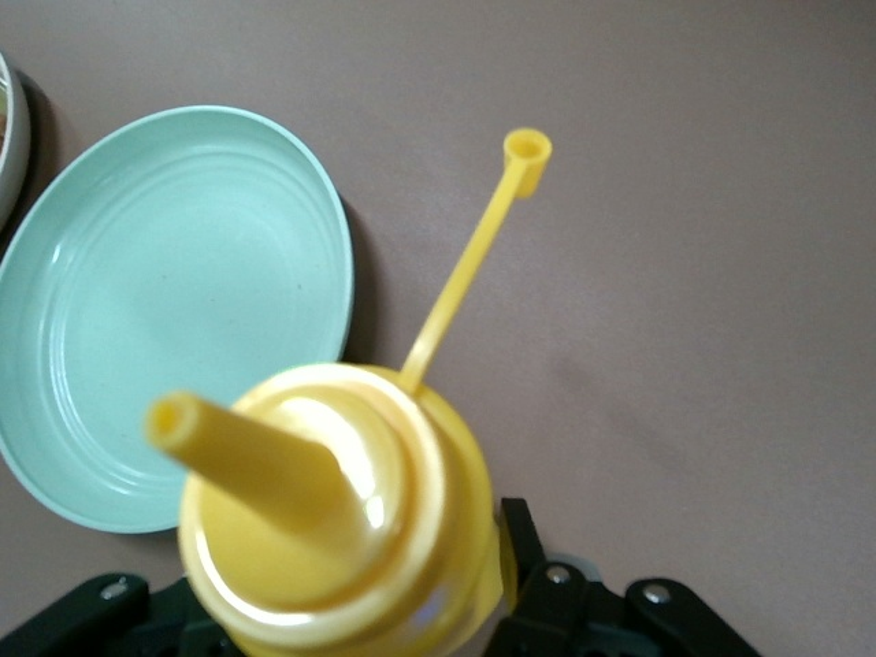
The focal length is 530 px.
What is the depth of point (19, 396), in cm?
25.7
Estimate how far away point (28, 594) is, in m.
0.254
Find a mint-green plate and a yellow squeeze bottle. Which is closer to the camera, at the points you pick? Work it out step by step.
Mint-green plate: at (184, 260), depth ≈ 26.6 cm
Yellow squeeze bottle: at (338, 537), depth ≈ 8.8 cm
Compare the depths: 8.8 < 26.6
Answer: yellow squeeze bottle
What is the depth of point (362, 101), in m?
0.268
